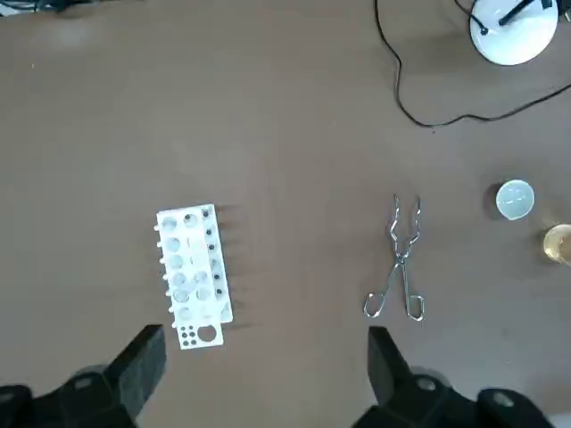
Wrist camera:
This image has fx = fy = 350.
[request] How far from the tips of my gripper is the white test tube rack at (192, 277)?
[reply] ~41.4 cm.
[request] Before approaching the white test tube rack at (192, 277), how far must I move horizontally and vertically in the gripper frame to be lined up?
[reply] Left: 14.7 cm; down: 9.1 cm.
